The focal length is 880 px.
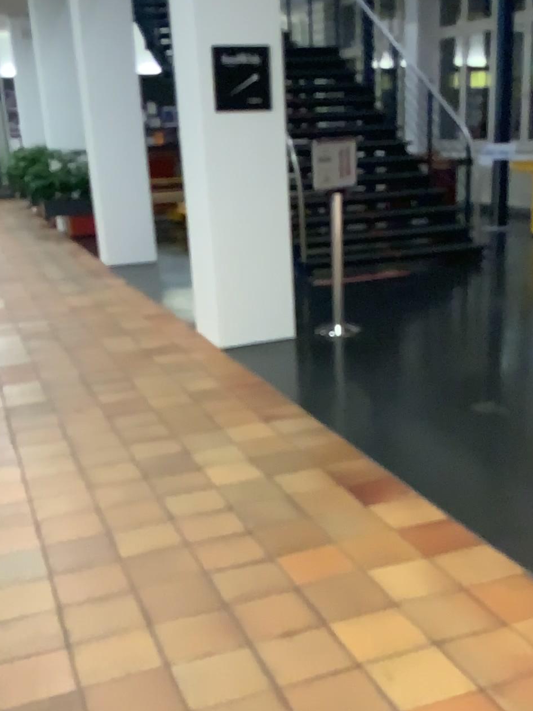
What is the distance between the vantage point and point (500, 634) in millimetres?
2569

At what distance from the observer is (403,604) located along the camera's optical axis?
9.12ft

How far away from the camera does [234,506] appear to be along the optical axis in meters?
3.61

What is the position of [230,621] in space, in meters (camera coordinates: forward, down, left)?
(2.75, 0.84, 0.11)

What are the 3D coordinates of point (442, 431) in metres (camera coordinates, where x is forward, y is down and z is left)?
(4.33, 0.38, -0.87)

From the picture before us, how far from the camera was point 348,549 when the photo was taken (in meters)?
3.19

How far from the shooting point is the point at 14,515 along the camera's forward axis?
12.0 ft

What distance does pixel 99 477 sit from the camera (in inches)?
157

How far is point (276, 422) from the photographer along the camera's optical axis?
4593mm

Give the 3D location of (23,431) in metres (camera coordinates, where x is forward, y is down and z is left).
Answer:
(4.65, 0.40, 1.27)

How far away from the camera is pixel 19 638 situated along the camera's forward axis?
108 inches

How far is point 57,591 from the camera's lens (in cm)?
301
